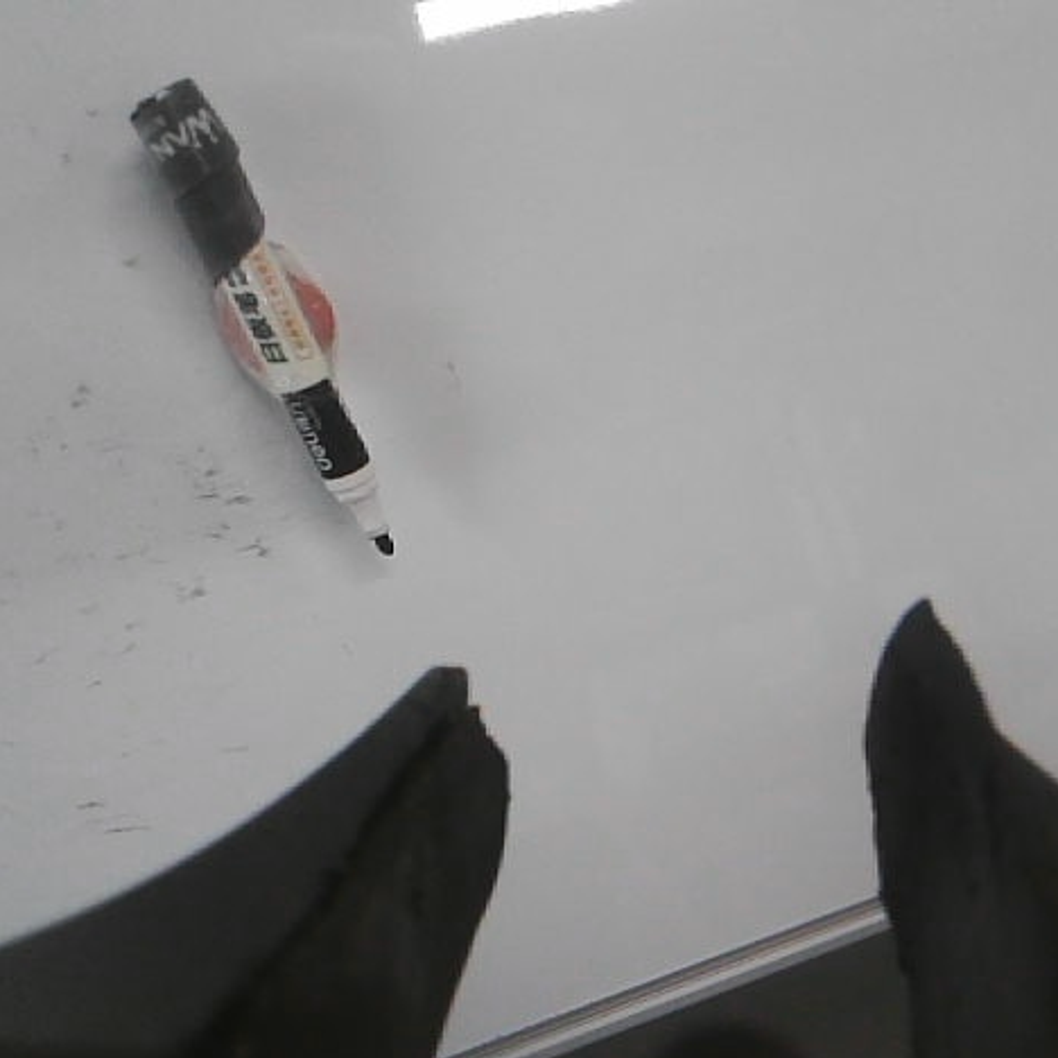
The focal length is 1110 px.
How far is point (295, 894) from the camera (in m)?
0.075
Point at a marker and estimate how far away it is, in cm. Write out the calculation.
Location: (272, 310)
Edge pixels: (145, 99), (377, 490)
Size in pixels = √((377 - 145)² + (490 - 99)²) = 455 px
True size ≈ 11.5 cm
Depth = focal length × true size / size in pixels = 1110 × 11.5 / 455 = 28.1 cm
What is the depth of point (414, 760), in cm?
9.8
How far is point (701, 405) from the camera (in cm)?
36.3
